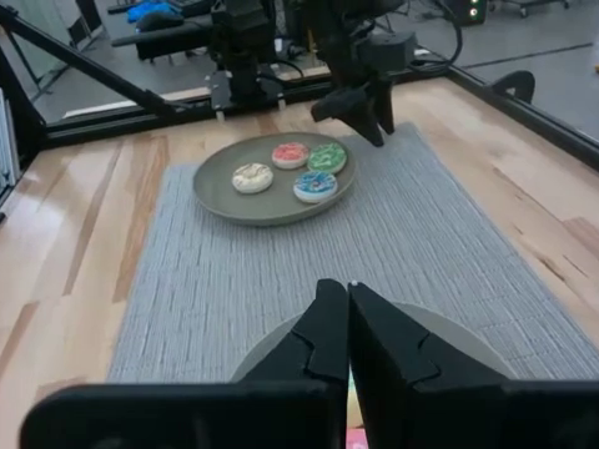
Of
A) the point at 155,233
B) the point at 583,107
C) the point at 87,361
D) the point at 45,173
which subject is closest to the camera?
the point at 87,361

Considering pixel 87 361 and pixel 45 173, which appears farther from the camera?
pixel 45 173

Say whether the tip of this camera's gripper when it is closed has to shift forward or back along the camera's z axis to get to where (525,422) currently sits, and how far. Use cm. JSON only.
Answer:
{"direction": "back", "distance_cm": 7.3}

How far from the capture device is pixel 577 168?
461 millimetres

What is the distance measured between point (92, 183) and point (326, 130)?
1.116 ft

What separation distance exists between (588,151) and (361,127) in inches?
10.67

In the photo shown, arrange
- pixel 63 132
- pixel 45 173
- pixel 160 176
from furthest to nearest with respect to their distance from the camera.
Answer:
pixel 63 132 > pixel 45 173 > pixel 160 176

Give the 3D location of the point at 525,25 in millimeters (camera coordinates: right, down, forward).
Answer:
(2308, -2028, 4054)

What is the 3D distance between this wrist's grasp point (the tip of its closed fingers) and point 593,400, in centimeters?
7.5

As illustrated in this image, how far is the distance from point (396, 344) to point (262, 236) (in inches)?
14.30

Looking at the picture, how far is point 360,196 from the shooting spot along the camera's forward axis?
46.6cm

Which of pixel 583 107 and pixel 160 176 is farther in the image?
pixel 583 107

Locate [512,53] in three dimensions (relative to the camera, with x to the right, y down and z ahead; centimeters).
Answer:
(184.2, -148.5, 344.9)

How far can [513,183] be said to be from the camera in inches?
17.77

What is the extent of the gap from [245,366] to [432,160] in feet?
1.173

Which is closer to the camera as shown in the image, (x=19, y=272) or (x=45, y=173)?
(x=19, y=272)

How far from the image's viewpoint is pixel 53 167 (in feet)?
2.026

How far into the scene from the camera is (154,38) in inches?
39.16

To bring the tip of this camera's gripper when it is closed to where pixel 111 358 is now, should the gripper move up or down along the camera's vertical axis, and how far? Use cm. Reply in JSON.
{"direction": "down", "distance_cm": 8.8}

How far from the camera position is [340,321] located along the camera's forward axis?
8.1 centimetres

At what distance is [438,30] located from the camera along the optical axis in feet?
12.866

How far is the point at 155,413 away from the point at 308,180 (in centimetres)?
44.4

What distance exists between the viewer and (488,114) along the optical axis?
1.960 feet

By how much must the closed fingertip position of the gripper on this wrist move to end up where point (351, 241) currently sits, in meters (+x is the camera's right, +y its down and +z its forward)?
(0.039, -0.002, 0.297)

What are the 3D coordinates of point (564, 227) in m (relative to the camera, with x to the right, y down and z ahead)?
(0.258, 0.003, 0.386)

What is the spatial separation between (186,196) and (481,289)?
1.157ft

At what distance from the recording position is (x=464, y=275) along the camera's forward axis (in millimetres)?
353
